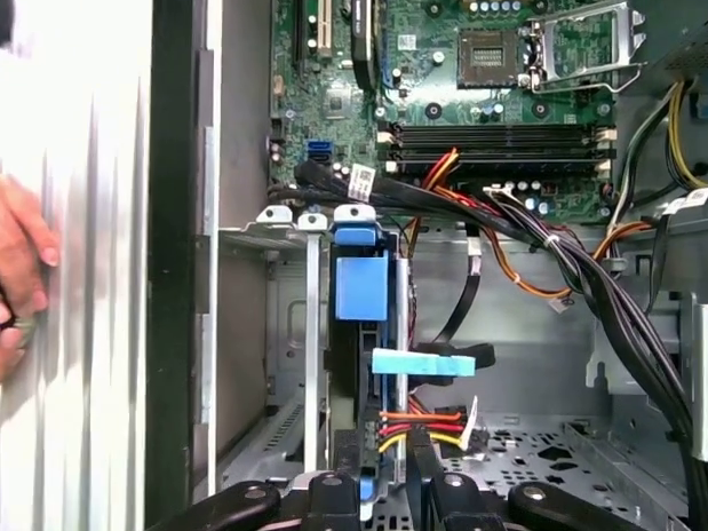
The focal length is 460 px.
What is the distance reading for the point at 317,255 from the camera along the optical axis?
0.194 meters

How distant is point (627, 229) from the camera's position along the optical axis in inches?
11.34

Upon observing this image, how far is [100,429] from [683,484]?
0.402 m

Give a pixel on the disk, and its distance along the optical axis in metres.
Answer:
(359, 284), 0.189 metres

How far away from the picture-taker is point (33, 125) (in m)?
0.375

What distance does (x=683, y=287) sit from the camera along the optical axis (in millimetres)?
237

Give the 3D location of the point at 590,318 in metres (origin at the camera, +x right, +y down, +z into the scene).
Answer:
(0.174, 0.039, 0.331)

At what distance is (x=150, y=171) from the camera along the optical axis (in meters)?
0.180

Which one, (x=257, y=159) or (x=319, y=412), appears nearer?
(x=319, y=412)

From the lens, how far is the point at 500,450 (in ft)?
0.946

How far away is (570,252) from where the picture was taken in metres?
0.257

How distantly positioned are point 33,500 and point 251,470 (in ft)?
0.918

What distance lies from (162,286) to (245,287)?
0.117 m

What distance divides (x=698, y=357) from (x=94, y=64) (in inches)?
17.65

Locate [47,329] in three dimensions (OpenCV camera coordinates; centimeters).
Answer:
(-25.2, 5.2, 37.0)

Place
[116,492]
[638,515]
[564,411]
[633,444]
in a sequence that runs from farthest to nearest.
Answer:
[116,492], [564,411], [633,444], [638,515]

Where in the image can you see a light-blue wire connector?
(424, 361)

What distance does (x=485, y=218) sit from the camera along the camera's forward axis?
10.38 inches

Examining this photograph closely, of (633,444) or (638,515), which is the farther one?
(633,444)
